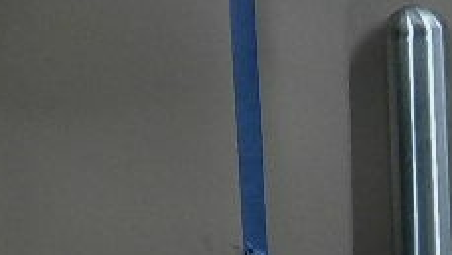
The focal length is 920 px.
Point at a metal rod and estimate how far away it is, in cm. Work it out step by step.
Position in the image: (419, 68)
Endpoints: (402, 240), (451, 238)
Size in the image = √((451 - 402)² + (240 - 238)²) = 49 px
Actual size ≈ 1.9 cm
Depth = focal length · actual size / size in the image = 920 · 1.9 / 49 = 35.7 cm
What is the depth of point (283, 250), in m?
0.363
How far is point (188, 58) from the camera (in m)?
0.363
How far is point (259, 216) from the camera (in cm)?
36.3
